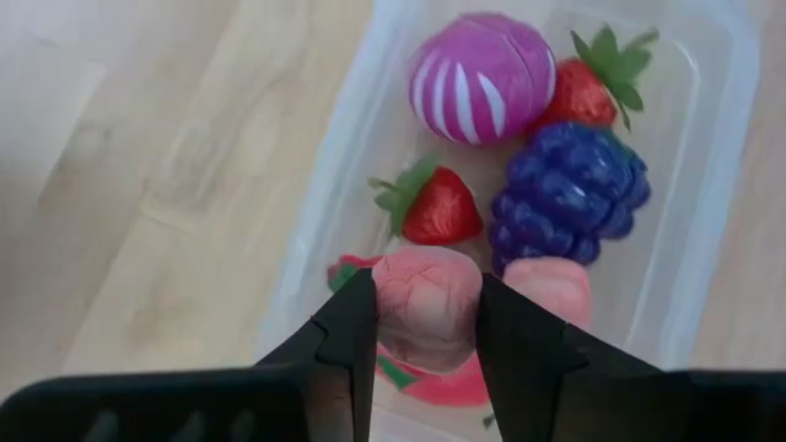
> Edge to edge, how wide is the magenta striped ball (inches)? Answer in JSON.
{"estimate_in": 1.9}
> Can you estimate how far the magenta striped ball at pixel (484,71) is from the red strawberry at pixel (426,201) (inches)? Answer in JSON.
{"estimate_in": 1.9}
